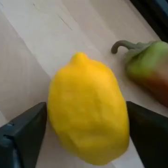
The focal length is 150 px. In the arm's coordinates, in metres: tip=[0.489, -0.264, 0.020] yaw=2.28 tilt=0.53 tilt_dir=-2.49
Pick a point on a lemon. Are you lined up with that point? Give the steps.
Lemon: pixel (87, 108)
Going straight down, the gripper lands at: (84, 109)
Offset right in the picture ≈ -0.001 m
Offset up in the picture ≈ 0.001 m
Picture right, in the arm's axes = (cos(yaw), sin(yaw)) = (cos(2.28), sin(2.28)) = (-0.651, 0.759)
Picture up, in the arm's axes = (-sin(yaw), cos(yaw)) = (-0.759, -0.651)
Move = offset right · picture right + offset up · picture up = -0.001 · (-0.651, 0.759) + 0.001 · (-0.759, -0.651) = (0.000, -0.001) m
Target = tip + move = (0.489, -0.264) + (0.000, -0.001) = (0.489, -0.265) m
Length of the move = √(0.000² + (-0.001)²) = 0.001 m
Lined up (within 0.02 m)? 0.001 < 0.02, so yes
